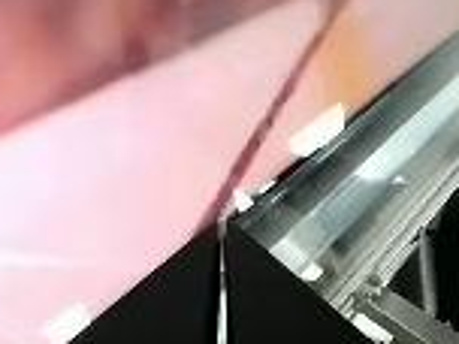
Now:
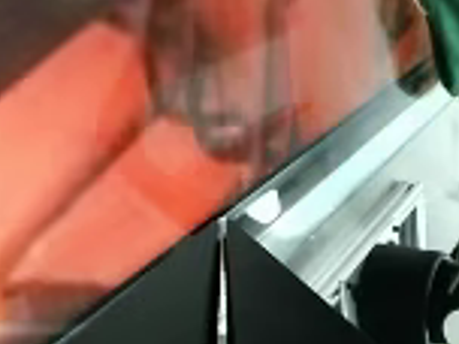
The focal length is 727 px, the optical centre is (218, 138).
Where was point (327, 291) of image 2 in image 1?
[406, 237]
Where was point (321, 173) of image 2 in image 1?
[402, 117]
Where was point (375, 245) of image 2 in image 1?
[457, 189]
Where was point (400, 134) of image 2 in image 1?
out of view
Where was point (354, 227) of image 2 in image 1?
[435, 169]
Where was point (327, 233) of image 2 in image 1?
[407, 177]
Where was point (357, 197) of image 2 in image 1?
[439, 138]
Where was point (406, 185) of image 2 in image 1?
out of view
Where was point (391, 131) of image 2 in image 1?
out of view
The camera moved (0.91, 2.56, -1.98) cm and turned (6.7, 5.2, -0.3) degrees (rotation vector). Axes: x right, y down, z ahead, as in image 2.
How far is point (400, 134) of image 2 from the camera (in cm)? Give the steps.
In image 1: out of view, so can't triangulate
Estimated depth ≈ 84.7 cm
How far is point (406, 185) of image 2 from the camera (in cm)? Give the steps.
In image 1: out of view, so can't triangulate
Estimated depth ≈ 87.4 cm
